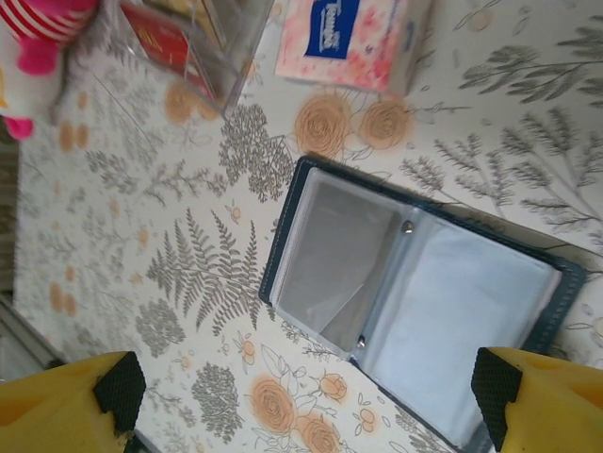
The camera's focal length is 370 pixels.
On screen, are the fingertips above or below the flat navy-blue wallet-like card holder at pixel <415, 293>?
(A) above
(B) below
B
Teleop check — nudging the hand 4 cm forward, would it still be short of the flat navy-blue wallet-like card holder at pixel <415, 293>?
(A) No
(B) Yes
B
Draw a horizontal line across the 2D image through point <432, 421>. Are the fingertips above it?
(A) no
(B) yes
B
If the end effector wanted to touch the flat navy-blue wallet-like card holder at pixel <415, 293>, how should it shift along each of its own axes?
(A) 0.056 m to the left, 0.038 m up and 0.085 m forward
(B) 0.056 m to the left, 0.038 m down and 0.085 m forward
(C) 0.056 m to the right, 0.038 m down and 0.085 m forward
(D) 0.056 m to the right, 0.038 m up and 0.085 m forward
C
